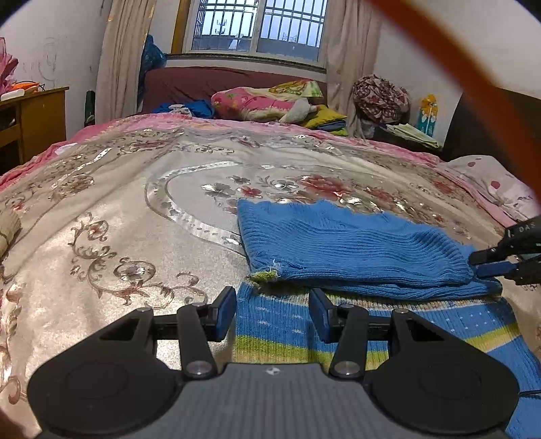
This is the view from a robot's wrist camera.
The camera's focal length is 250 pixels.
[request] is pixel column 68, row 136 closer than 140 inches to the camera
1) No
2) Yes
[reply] 2
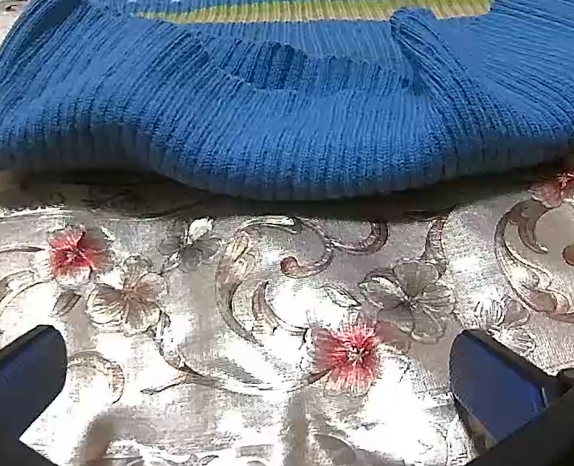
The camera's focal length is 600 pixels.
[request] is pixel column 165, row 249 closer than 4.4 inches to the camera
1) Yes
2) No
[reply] 2
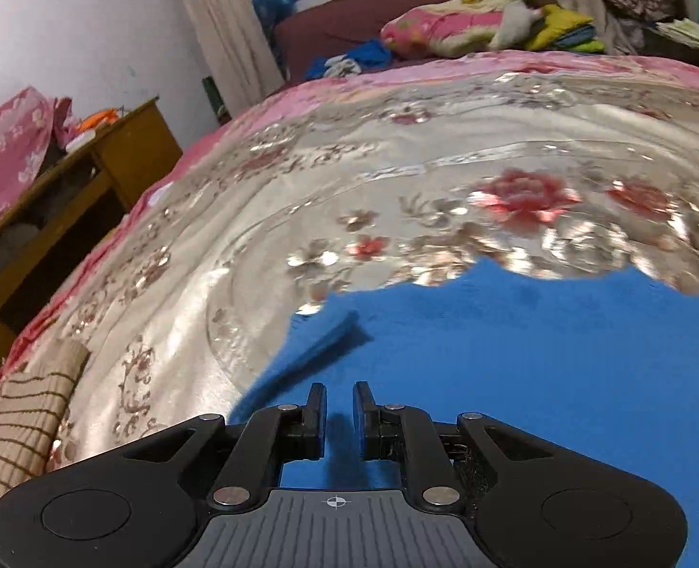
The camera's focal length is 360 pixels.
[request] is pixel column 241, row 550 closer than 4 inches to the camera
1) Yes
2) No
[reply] 1
